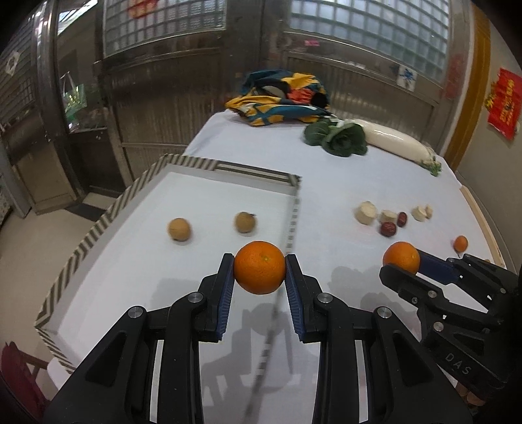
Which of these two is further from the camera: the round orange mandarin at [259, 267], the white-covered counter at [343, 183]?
white-covered counter
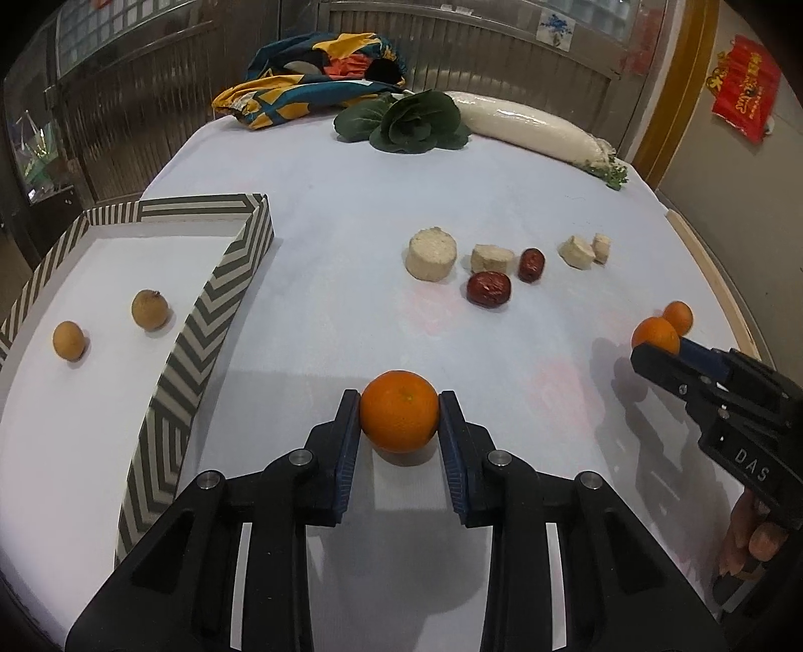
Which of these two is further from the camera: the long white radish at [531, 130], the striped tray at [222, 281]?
long white radish
